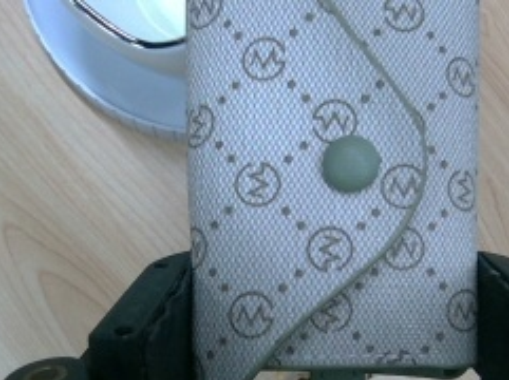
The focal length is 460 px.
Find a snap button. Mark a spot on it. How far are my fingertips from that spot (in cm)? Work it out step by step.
Where the fingertips would meet: at (333, 279), depth: about 11.2 cm
Snap button: at (330, 178), depth: about 8.3 cm
Forward = object depth - fingertip depth = 8.3 - 11.2 = -2.9 cm
Right of the fingertips: about -0.3 cm
Down from the fingertips: about -2.0 cm
Total distance = sqrt(forward^2 + right^2 + down^2) = sqrt((-2.9)^2 + (-0.3)^2 + (-2.0)^2) = 3.5 cm
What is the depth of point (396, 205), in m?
0.084
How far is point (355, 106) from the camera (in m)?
0.083
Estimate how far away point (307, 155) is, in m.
0.083
